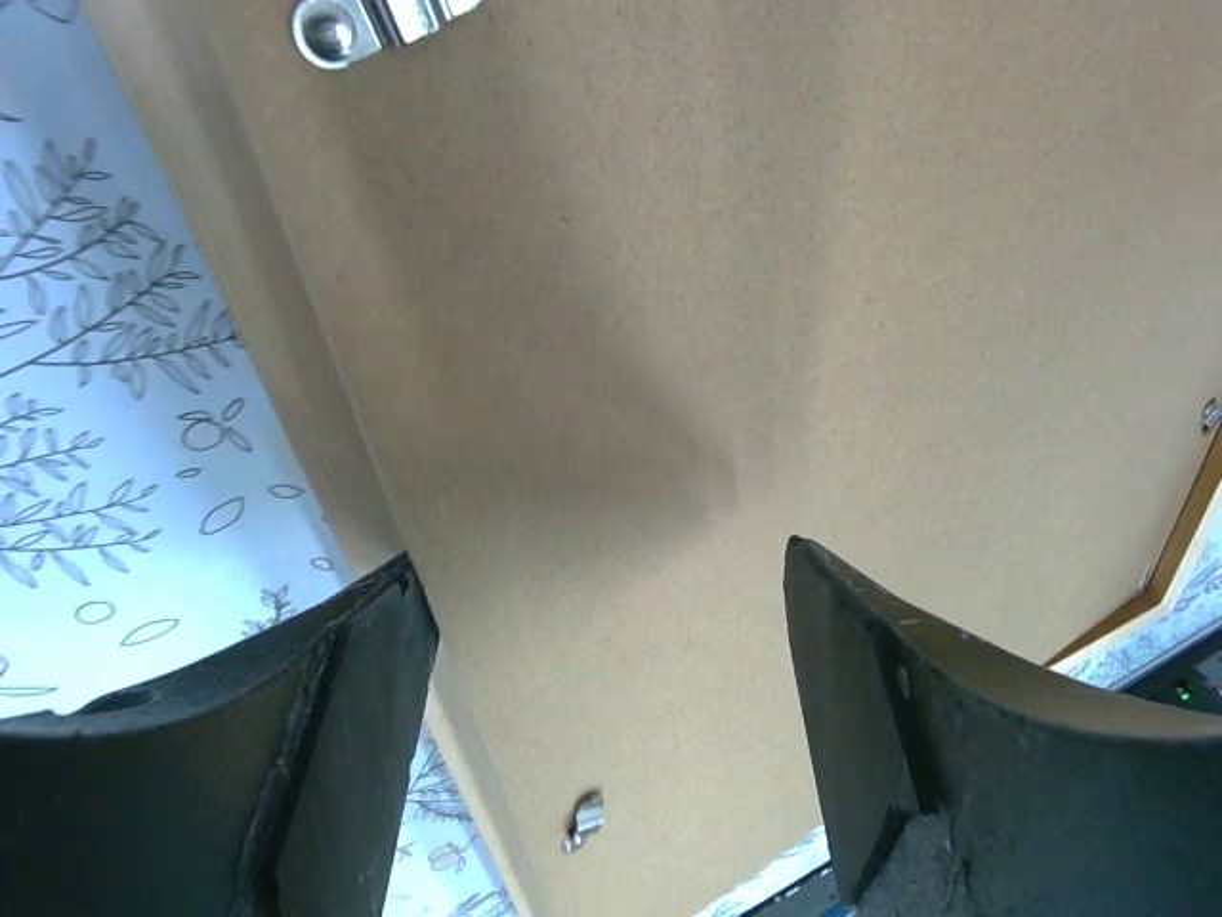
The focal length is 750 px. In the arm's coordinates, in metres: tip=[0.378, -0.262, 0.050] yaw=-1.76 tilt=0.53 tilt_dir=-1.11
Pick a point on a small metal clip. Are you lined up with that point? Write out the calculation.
Small metal clip: pixel (587, 812)
Spot straight below the gripper: (567, 497)
Gap right in the picture ≈ 0.002 m
Gap up in the picture ≈ -0.128 m
Picture right, in the arm's axes = (cos(yaw), sin(yaw)) = (cos(-1.76), sin(-1.76)) = (-0.188, -0.982)
Picture up, in the arm's axes = (-sin(yaw), cos(yaw)) = (0.982, -0.188)
Move = gap right · picture right + gap up · picture up = 0.002 · (-0.188, -0.982) + (-0.128) · (0.982, -0.188) = (-0.126, 0.022) m
Target = tip + move = (0.378, -0.262) + (-0.126, 0.022) = (0.252, -0.240) m
Distance to move = √((-0.126)² + 0.022²) = 0.128 m
Lined up (within 0.02 m)? 0.128 ≥ 0.02, so no
